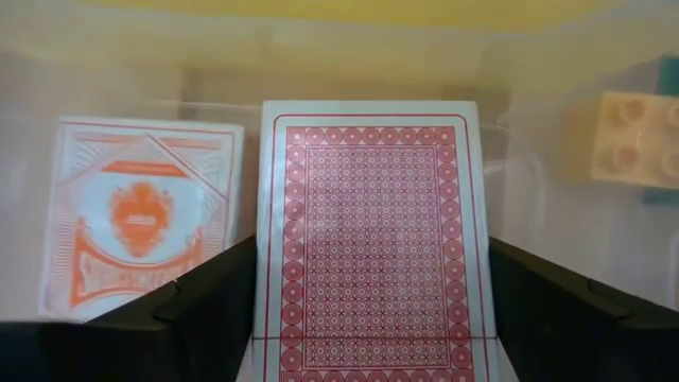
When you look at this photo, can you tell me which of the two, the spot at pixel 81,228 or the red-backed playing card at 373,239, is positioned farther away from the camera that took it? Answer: spot at pixel 81,228
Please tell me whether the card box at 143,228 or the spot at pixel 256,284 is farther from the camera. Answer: card box at 143,228
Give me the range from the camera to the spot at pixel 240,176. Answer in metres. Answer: 0.117
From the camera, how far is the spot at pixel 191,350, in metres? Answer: 0.063
